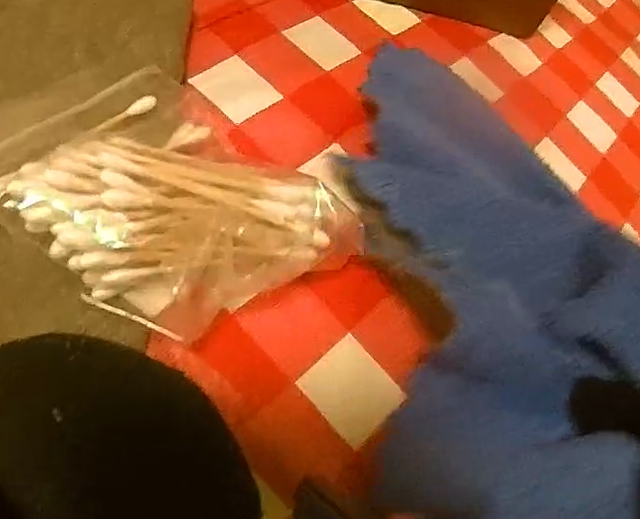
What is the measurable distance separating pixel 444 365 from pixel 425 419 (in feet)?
0.06

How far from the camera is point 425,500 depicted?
0.18 metres

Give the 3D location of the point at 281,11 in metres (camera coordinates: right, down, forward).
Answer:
(-0.013, -0.111, 0.288)

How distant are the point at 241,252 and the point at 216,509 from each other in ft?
0.24

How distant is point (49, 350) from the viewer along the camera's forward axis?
154 mm

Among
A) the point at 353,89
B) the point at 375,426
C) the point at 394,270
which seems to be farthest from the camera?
the point at 353,89

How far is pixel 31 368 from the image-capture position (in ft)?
0.49

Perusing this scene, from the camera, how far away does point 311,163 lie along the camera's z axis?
0.809ft

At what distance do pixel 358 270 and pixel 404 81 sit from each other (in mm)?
91

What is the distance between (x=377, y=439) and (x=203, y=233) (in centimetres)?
8.1

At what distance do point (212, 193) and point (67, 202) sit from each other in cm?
4.0

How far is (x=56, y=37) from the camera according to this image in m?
0.22

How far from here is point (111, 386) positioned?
153 mm

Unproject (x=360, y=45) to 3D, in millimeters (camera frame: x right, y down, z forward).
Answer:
(21, -96, 295)

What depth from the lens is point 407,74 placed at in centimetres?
27.5

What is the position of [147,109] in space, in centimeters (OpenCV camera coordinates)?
(-5.4, -4.9, 21.1)

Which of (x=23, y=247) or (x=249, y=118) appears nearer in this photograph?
(x=23, y=247)

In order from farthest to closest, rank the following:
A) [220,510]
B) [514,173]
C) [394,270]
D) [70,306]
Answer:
1. [514,173]
2. [394,270]
3. [70,306]
4. [220,510]

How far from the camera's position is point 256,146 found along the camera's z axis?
0.790 ft

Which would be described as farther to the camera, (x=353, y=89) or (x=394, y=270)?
(x=353, y=89)

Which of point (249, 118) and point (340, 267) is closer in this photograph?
point (340, 267)

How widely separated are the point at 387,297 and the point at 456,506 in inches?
3.08

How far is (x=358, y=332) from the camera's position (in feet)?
0.71
